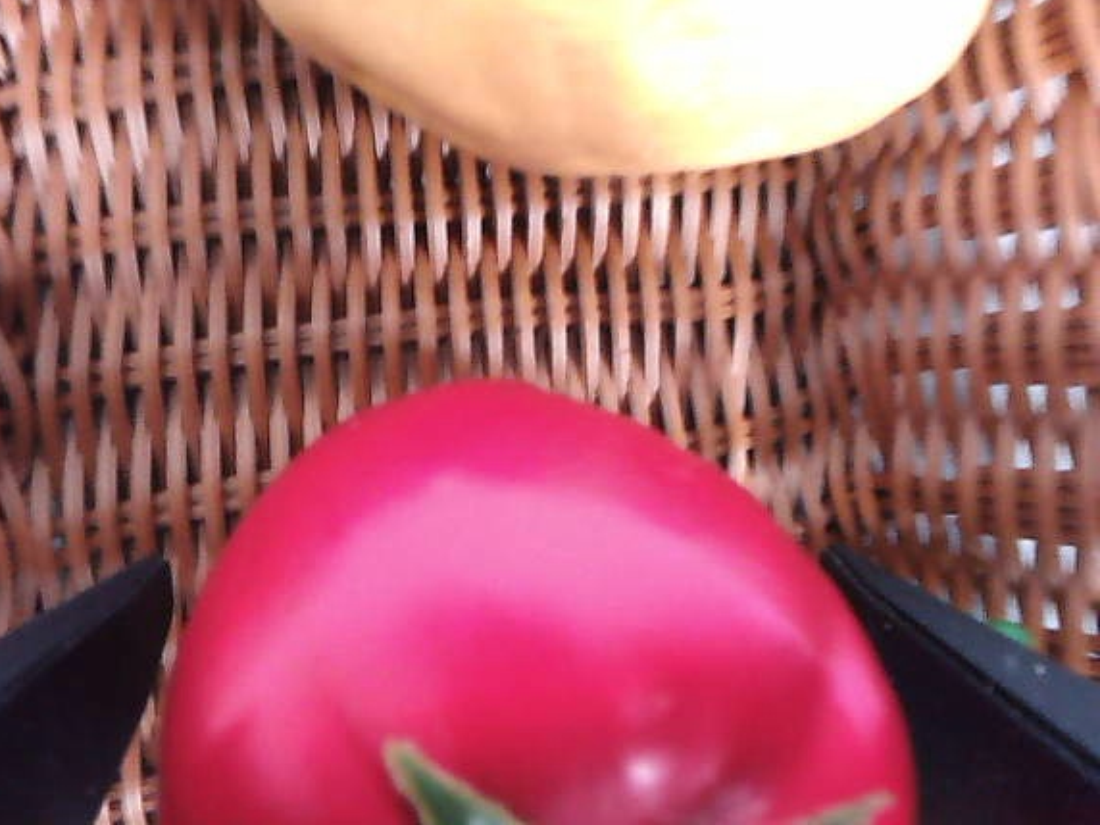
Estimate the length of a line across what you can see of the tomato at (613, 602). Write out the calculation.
True size: about 6.3 cm
Endpoints: (199, 602), (845, 602)
Size in pixels = 845 - 199 = 646 px
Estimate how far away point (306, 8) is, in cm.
9.7
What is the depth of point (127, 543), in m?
0.141
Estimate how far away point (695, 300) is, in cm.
14.6
